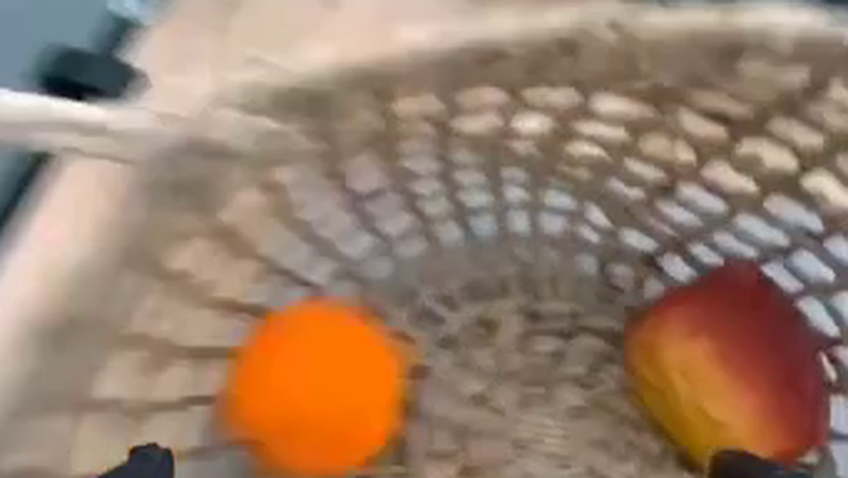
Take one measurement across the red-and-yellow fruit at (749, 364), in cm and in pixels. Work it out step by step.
True size ≈ 7.1 cm
Edges: (660, 424), (809, 325)
Size in the image = sqrt((809 - 660)^2 + (424 - 325)^2) = 179 px
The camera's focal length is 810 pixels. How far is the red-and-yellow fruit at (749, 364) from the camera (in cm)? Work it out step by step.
Depth = focal length * true size / size in the image = 810 * 7.1 / 179 = 32.1 cm
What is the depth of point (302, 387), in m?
0.32
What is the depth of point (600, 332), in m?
0.39
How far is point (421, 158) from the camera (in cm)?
35.1
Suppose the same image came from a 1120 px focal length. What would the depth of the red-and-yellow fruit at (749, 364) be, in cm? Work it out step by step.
Depth = focal length * true size / size in the image = 1120 * 7.1 / 179 = 44.4 cm
